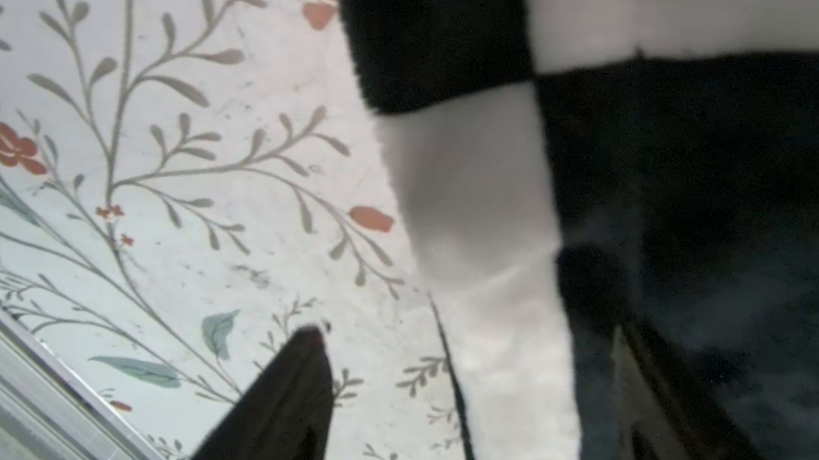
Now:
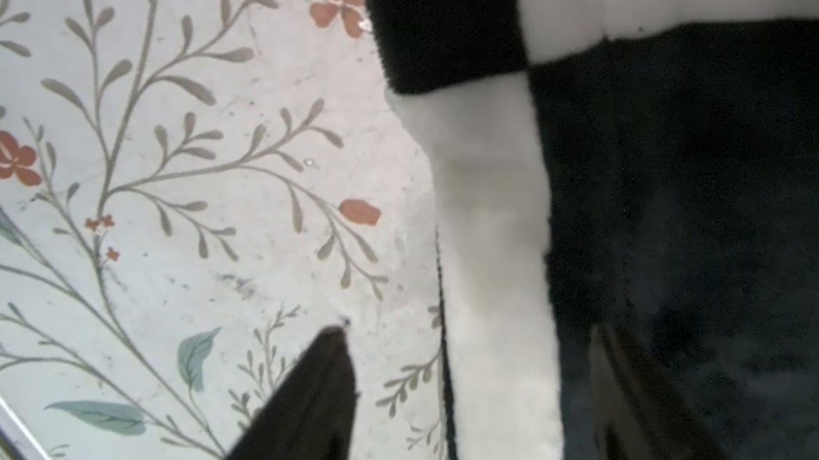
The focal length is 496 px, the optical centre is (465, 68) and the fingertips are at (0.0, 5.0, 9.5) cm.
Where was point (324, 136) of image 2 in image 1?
[328, 143]
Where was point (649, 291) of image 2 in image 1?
[688, 328]
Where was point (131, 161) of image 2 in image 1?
[131, 157]
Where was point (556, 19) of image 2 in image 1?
[576, 29]
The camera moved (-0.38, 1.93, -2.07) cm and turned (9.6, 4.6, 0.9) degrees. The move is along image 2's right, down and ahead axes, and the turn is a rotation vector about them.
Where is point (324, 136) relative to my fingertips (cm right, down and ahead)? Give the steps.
Match in image 1: (328, 143)
Lens distortion: small
Without the rotation = (328, 143) rotated by (-9.6, -4.6, -0.9) degrees = (279, 237)
Shift in y = 237 - 136 = 101 px
Pixels from centre = 237 - 68 = 169 px
Depth = (focal length * move down - pixels from centre * move ahead) / shift = (496 * 1.93 - 169 * (-2.07)) / 101 = (957.28 - (-349.83)) / 101 = 1307.11 / 101 = 12.9 cm
Right of the camera = (x - centre x) * depth / focal length = (324 - 465) * 12.9 / 496 = -3.7 cm
Down from the camera = (y - centre y) * depth / focal length = (136 - 68) * 12.9 / 496 = 1.8 cm
From the fingertips = (right, down, depth) - fingertips = (-3.7, 1.8, 12.9) - (0.0, 5.0, 9.5) = (-3.7, -3.2, 3.4) cm
If I closed now, would that point be between the fingertips? no
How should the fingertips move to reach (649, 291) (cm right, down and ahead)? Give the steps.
Match in image 1: (688, 328)
Lens distortion: small
Without the rotation = (688, 328) rotated by (-9.6, -4.6, -0.9) degrees = (668, 430)
Shift in y = 430 - 291 = 139 px
Pixels from centre = 430 - 68 = 362 px
Depth = (focal length * move down - pixels from centre * move ahead) / shift = (496 * 1.93 - 362 * (-2.07)) / 139 = (957.28 - (-749.34)) / 139 = 1706.62 / 139 = 12.3 cm
Right of the camera ≈ 4.6 cm
Down from the camera ≈ 5.2 cm
From the fingertips = (right, down, depth) - fingertips = (4.6, 5.2, 12.3) - (0.0, 5.0, 9.5) = (4.6, 0.2, 2.8) cm
If I closed now, would that point be between the fingertips? no
